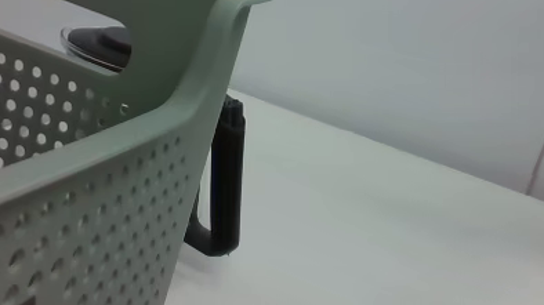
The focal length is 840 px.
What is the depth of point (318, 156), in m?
0.75
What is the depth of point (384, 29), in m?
0.83
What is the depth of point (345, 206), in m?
0.65
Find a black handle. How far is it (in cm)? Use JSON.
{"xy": [217, 240], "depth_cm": 46.7}
